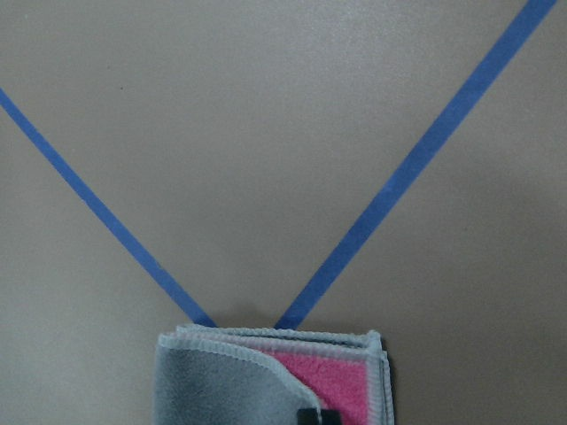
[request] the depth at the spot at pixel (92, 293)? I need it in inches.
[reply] 11.0 inches.
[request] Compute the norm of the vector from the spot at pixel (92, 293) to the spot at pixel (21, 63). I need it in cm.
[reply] 19.6 centimetres.
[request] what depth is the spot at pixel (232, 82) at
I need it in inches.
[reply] 9.5 inches.
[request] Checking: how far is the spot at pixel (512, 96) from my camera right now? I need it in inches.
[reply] 7.1 inches.
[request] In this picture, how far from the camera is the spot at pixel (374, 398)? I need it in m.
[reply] 0.189 metres.
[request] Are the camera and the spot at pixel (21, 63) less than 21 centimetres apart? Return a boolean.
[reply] False
